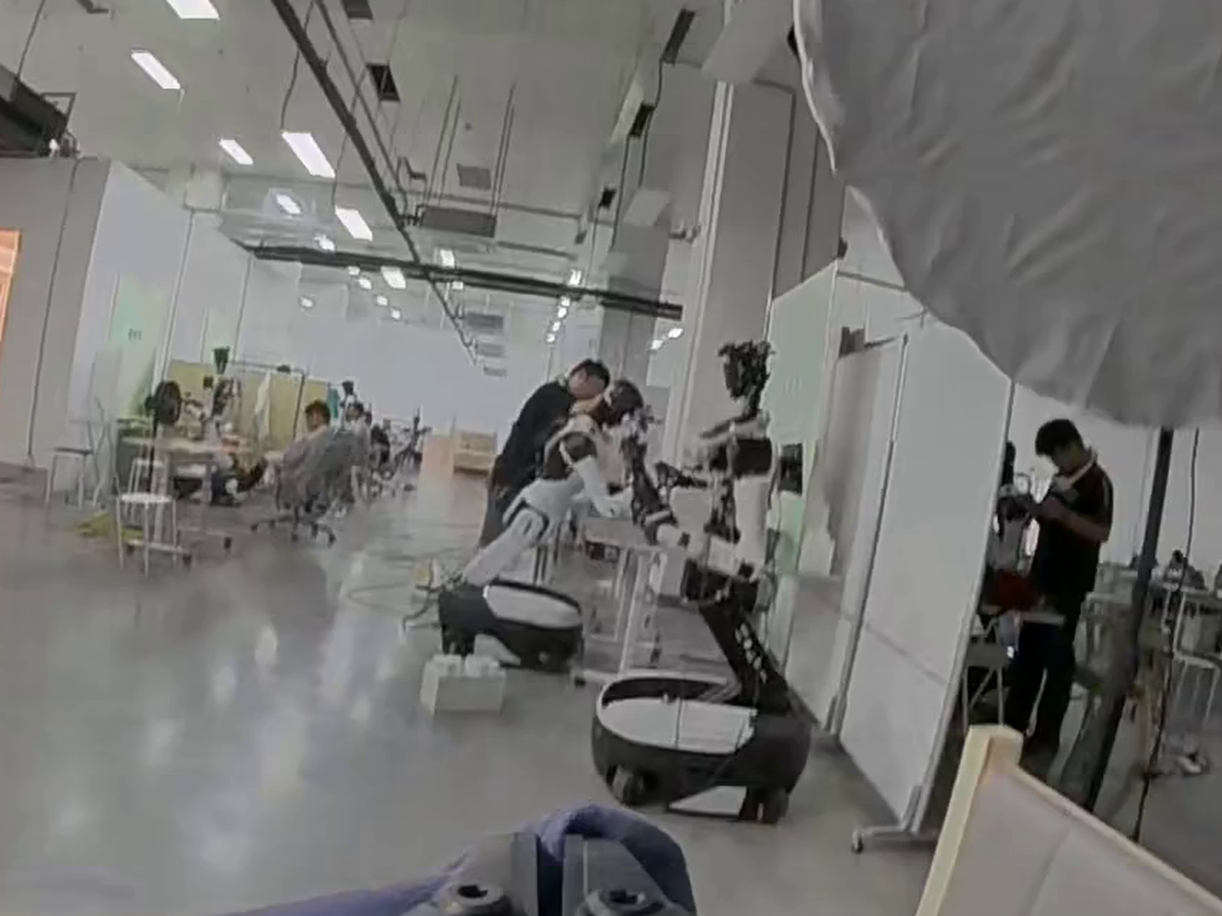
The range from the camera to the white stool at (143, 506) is 470 centimetres.
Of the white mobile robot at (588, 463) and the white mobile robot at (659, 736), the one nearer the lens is the white mobile robot at (659, 736).
